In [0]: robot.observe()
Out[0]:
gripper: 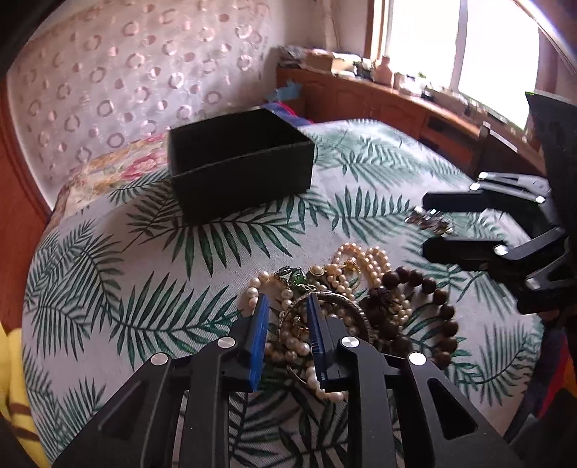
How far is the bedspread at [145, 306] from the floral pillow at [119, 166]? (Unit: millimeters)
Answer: 1117 mm
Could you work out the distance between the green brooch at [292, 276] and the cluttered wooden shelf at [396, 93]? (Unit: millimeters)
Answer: 1414 mm
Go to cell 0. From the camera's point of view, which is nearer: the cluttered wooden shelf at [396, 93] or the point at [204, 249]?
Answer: the point at [204, 249]
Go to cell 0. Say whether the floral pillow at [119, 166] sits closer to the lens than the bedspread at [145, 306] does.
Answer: no
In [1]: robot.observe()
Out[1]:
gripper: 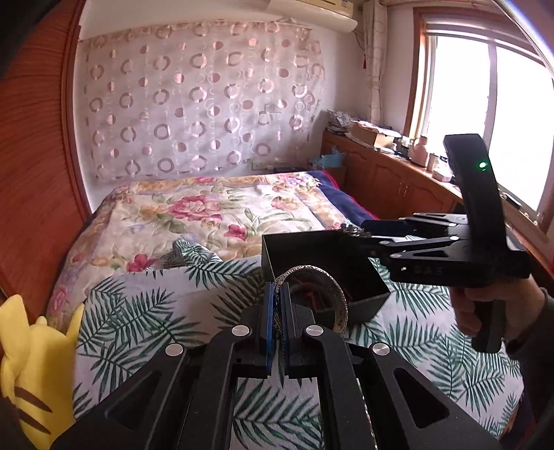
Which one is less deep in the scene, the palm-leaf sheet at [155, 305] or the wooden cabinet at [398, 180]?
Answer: the palm-leaf sheet
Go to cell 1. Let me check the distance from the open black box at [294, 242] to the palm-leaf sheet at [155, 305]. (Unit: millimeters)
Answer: 207 mm
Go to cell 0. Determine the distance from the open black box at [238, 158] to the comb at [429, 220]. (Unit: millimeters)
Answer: 144 mm
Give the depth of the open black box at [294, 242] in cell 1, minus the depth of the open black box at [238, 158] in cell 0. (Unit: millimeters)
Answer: 132 mm
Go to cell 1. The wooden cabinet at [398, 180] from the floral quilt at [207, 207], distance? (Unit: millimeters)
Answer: 1293 mm
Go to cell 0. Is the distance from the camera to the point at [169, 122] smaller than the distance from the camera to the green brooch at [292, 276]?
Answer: no
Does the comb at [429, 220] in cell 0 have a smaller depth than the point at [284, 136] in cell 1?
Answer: yes
